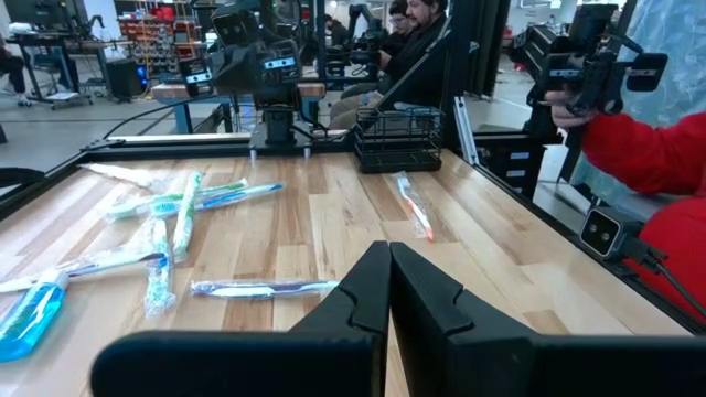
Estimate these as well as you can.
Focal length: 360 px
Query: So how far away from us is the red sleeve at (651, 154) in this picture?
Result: 54.9 cm
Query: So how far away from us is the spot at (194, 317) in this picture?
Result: 32.4 cm
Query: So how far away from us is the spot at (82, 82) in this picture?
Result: 455.4 cm
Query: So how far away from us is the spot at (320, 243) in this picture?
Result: 44.2 cm
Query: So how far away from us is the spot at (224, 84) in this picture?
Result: 48.2 cm
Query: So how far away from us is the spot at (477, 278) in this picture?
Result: 38.0 cm
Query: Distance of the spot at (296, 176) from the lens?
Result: 63.5 cm
